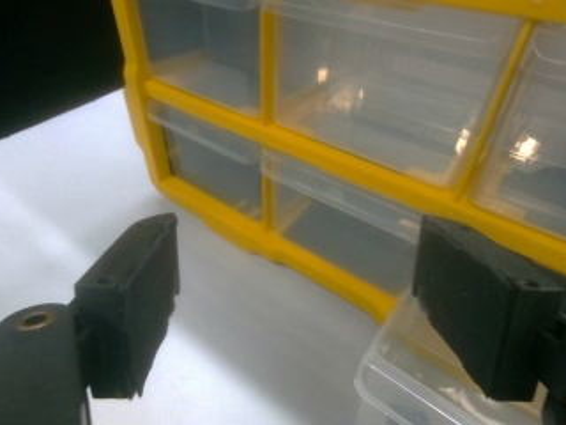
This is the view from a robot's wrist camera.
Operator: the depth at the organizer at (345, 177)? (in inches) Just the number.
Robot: 9
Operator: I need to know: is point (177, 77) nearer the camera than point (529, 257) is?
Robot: No.
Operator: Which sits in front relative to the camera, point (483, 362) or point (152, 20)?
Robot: point (483, 362)
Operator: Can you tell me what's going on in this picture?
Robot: An open black gripper is in front of a yellow-framed organizer with clear plastic drawers on a white surface, and one of the drawers at the lower right looks pulled out.
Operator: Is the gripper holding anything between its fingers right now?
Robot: No, nothing
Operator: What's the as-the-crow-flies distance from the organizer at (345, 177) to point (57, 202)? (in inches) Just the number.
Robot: 12
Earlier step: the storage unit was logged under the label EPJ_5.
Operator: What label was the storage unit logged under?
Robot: EPJ_5
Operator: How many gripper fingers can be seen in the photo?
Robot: Two
